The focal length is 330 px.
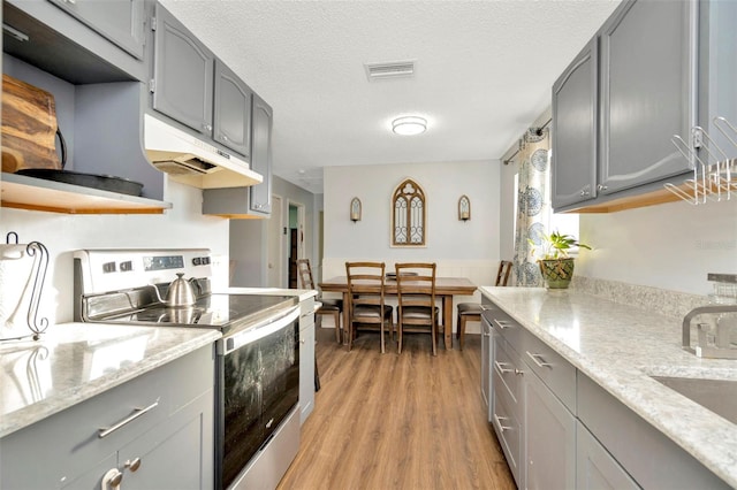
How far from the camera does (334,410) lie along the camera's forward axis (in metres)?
2.38

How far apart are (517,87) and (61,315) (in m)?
2.93

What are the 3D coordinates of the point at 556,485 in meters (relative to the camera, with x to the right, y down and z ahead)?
(0.60, 0.77, 1.06)

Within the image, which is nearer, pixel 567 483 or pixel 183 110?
pixel 567 483

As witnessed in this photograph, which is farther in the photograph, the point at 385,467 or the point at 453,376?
the point at 453,376

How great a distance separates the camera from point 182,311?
1504 mm

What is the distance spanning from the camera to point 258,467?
1414 mm

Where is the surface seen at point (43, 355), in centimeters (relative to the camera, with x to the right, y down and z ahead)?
(-88, 30, 90)

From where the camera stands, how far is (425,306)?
11.8 feet

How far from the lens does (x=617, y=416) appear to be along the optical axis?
2.47 ft

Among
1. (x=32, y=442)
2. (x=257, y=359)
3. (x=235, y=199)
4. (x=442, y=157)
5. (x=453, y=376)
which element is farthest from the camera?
(x=442, y=157)

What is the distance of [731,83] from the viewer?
853mm

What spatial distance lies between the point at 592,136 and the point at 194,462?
200cm

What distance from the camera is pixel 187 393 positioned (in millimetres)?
1037

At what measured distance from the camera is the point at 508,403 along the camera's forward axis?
5.48 ft

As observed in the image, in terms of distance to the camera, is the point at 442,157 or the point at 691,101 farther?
the point at 442,157

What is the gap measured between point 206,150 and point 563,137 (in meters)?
1.81

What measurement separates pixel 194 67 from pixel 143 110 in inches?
20.4

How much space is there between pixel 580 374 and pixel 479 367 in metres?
2.47

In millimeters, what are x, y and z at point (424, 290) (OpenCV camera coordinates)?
(610, 497, 3625)

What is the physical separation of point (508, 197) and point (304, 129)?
2.63m

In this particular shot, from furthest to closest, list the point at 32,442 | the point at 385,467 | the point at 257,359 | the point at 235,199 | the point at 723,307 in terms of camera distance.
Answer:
the point at 235,199 > the point at 385,467 > the point at 257,359 > the point at 723,307 > the point at 32,442

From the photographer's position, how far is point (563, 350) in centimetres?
98
